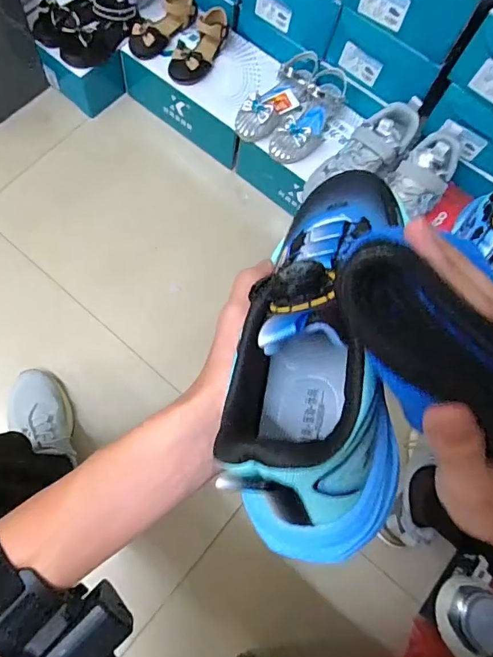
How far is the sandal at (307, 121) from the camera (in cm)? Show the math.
Edges: (344, 73), (276, 161)
Actual size ≈ 21.8 cm
Size in pixels = √((344 − 276)² + (161 − 73)²) = 111 px
Focal length ≈ 450 px
Depth = focal length × actual size / size in pixels = 450 × 21.8 / 111 = 88.4 cm
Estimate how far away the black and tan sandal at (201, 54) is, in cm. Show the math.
Edges: (224, 10), (174, 82)
Actual size ≈ 18.4 cm
Size in pixels = √((224 − 174)² + (82 − 10)²) = 88 px
Depth = focal length × actual size / size in pixels = 450 × 18.4 / 88 = 94.1 cm
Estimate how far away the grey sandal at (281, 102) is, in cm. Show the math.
Edges: (237, 135), (318, 57)
Actual size ≈ 22.0 cm
Size in pixels = √((318 − 237)² + (135 − 57)²) = 112 px
Depth = focal length × actual size / size in pixels = 450 × 22.0 / 112 = 88.4 cm
